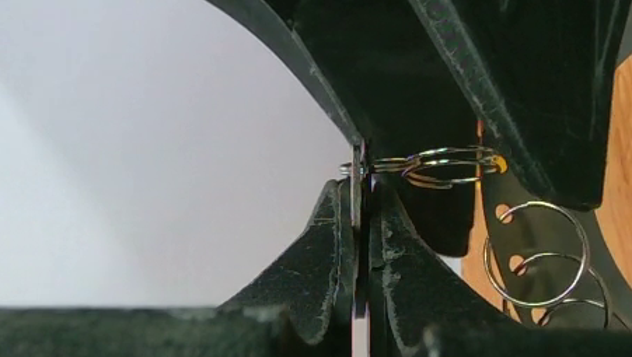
(1) Compute the depth of point (437, 88) in camera coordinates.
(A) 3.4 in
(B) 6.3 in
(C) 1.9 in
Solution: (B)
(2) Compute the depth of point (199, 98) in camera coordinates.
(A) 18.1 in
(B) 32.8 in
Solution: (B)
(3) Compute the depth of point (393, 324) in camera coordinates.
(A) 2.8 in
(B) 6.6 in
(C) 10.0 in
(D) 4.3 in
Solution: (A)
(4) Compute the depth of point (208, 24) in camera coordinates.
(A) 16.5 in
(B) 34.3 in
Solution: (B)
(5) Compute the depth of point (262, 69) in camera coordinates.
(A) 19.5 in
(B) 34.2 in
Solution: (B)
(6) Compute the depth of point (243, 193) in camera coordinates.
(A) 49.0 in
(B) 31.6 in
Solution: (B)
(7) What depth does the camera see point (294, 280) at?
(A) 1.1 in
(B) 3.5 in
(C) 2.0 in
(D) 6.2 in
Solution: (B)
